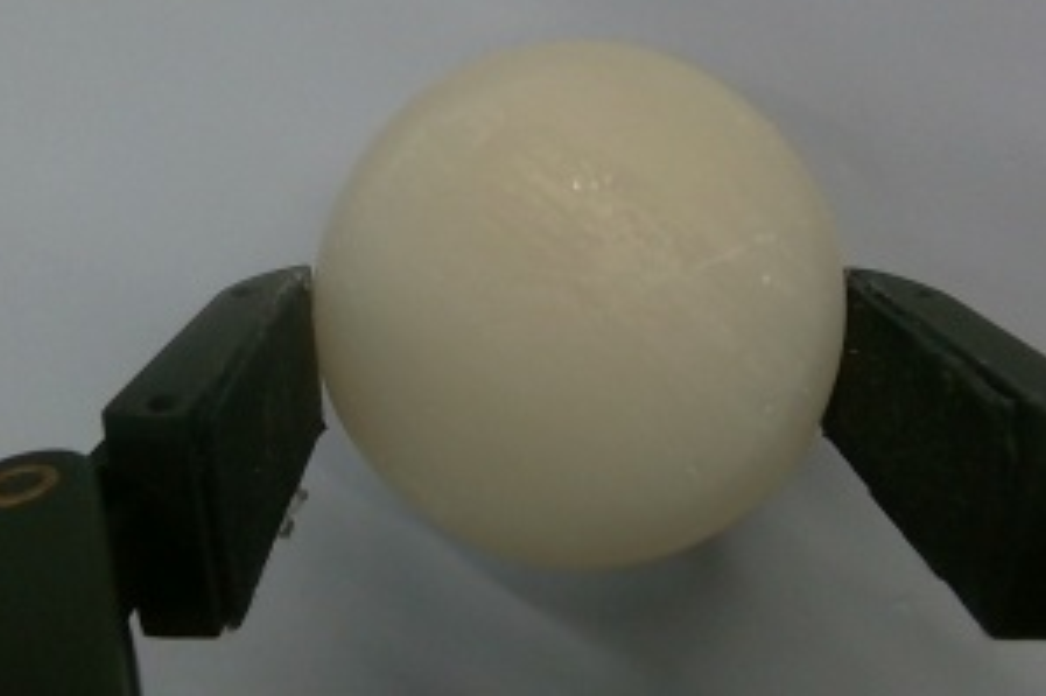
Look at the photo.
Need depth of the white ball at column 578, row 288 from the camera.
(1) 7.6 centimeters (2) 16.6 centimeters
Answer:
1
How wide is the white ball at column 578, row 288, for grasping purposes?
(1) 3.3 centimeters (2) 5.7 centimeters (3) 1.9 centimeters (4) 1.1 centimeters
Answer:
2
